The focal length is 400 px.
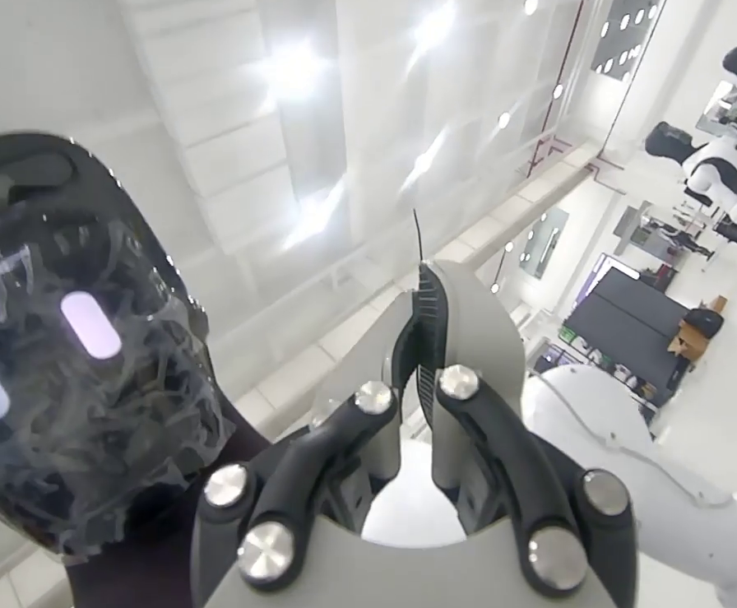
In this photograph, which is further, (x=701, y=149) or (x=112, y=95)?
(x=112, y=95)

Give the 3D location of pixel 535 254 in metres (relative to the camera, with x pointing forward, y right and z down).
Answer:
(6.144, 2.831, -0.829)

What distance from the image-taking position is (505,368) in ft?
0.31

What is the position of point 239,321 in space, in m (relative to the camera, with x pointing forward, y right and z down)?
(3.850, -1.145, 0.146)

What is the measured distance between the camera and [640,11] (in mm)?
4292

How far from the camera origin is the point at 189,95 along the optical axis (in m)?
2.53

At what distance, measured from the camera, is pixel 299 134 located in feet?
10.46

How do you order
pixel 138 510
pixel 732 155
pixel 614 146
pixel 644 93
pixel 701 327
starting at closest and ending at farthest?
pixel 138 510
pixel 732 155
pixel 701 327
pixel 644 93
pixel 614 146

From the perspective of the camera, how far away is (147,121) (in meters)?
2.45

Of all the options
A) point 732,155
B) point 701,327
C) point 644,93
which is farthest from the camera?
point 644,93

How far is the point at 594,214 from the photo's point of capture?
546.6 cm

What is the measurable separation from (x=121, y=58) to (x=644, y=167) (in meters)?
6.02

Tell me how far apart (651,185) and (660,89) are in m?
1.24

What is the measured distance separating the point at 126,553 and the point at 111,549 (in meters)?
0.01

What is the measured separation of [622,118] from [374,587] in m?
6.74

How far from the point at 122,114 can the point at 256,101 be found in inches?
34.56

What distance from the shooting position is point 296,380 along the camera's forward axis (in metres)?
3.74

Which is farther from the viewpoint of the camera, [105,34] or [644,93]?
[644,93]

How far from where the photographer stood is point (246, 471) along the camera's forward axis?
7.7 centimetres

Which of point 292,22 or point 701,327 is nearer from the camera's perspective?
point 292,22

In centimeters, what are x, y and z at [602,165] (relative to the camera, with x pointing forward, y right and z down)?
(539.5, 356.7, -208.0)

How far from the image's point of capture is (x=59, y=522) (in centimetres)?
21.8

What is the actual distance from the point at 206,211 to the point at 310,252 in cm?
114.2
